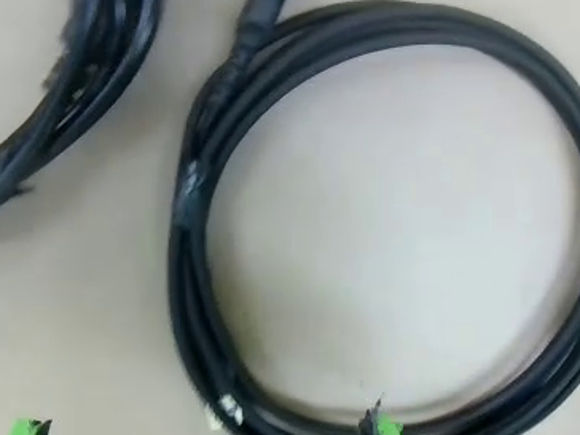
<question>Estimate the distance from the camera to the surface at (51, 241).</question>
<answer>Approximately 184 mm</answer>
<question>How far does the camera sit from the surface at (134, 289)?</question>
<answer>Approximately 189 mm</answer>
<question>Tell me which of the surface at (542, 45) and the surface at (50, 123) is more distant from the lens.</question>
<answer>The surface at (542, 45)</answer>
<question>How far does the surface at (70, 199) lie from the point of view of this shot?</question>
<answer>Approximately 183 mm</answer>
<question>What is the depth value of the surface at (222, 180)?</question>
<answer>Approximately 186 mm</answer>
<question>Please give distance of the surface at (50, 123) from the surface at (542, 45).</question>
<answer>Approximately 165 mm</answer>
